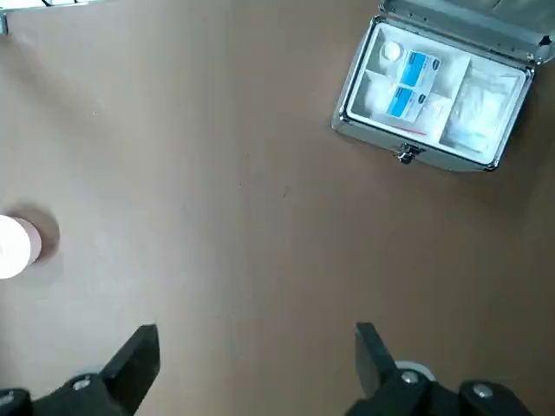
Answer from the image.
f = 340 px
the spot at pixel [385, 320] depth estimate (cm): 63.8
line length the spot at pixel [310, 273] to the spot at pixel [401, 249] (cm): 17.4
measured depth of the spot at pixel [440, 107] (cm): 49.9
